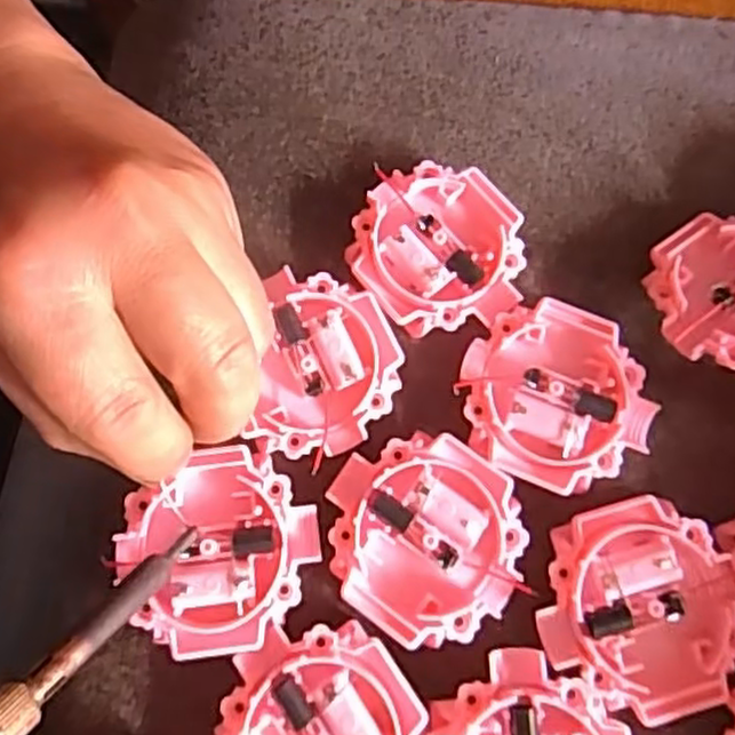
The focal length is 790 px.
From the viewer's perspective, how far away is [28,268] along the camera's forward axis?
166 mm

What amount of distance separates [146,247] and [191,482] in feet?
0.28

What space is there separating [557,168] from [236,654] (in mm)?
178

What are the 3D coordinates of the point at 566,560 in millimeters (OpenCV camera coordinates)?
(55, 49, 237)

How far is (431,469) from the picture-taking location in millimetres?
237

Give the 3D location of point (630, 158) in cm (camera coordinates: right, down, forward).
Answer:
(9.0, -7.4, 26.7)

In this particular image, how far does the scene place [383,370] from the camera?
0.783 ft

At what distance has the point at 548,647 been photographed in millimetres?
234

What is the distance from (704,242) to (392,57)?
12.1 centimetres

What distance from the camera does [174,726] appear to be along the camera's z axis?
23.8 cm

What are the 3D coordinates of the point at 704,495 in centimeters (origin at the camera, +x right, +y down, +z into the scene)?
(10.0, 3.4, 25.1)

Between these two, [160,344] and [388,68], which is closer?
[160,344]

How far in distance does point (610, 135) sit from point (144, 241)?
171 mm

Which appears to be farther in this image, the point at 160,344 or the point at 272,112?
the point at 272,112

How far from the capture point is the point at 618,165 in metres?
0.27

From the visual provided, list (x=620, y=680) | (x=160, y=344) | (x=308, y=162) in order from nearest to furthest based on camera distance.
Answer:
(x=160, y=344), (x=620, y=680), (x=308, y=162)

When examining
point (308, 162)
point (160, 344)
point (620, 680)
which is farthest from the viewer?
point (308, 162)

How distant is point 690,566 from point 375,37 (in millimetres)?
193

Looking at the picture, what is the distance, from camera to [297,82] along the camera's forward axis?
10.35 inches

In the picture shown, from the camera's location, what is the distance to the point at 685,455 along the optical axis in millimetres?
254

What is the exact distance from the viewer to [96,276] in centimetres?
17.2

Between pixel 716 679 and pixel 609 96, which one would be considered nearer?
pixel 716 679

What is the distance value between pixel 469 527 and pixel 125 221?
12.7 cm
